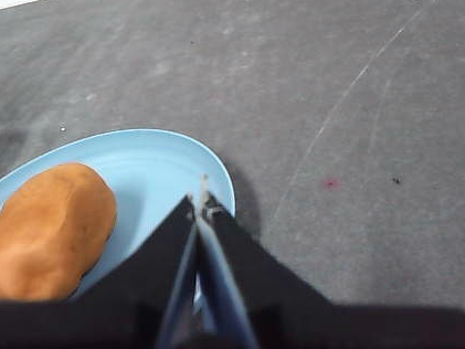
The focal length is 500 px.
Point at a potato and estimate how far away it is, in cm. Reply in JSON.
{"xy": [50, 232], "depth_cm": 25.5}
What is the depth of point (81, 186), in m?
0.28
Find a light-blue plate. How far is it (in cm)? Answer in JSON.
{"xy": [150, 167], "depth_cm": 35.5}
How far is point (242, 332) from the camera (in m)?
0.08
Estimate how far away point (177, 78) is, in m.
0.47
